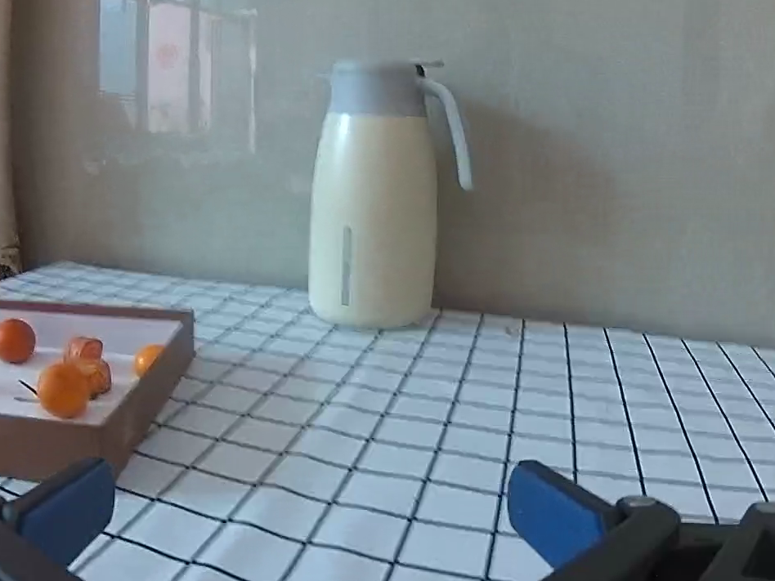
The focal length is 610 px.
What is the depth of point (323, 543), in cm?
30.9
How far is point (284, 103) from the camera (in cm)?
72.7
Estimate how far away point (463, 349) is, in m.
0.58
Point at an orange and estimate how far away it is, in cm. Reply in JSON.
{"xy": [62, 386], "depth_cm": 41.3}
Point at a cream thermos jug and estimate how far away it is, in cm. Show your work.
Location: (375, 168)
Edges: (371, 327), (409, 62)
Apparent size = √((409 - 371)² + (327 - 62)²) = 268 px
Actual size ≈ 27.2 cm
Depth = focal length · actual size / apparent size = 610 · 27.2 / 268 = 61.9 cm
